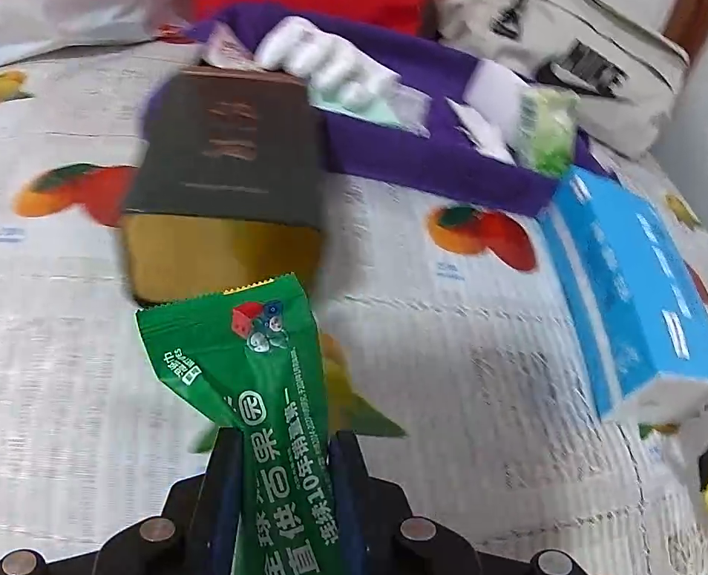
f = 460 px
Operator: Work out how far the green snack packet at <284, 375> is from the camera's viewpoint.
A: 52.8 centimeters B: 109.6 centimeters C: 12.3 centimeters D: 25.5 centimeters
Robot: C
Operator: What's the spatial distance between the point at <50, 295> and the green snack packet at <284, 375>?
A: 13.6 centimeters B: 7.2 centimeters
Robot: A
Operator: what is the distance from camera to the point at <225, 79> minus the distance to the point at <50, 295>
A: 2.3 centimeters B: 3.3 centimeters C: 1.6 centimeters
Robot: B
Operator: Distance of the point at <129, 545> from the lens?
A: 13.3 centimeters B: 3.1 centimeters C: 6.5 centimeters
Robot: C
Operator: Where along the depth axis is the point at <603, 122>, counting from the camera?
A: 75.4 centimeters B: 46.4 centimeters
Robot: B
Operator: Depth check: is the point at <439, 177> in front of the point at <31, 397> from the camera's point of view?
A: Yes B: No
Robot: B
